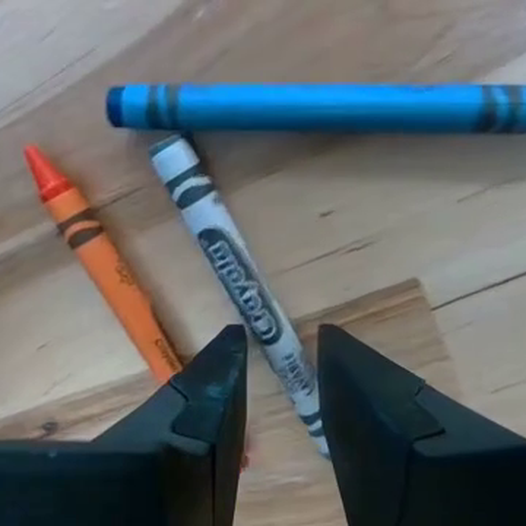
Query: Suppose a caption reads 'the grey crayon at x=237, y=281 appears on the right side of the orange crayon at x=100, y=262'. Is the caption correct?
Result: yes
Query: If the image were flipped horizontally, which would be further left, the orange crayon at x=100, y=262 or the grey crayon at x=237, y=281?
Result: the grey crayon
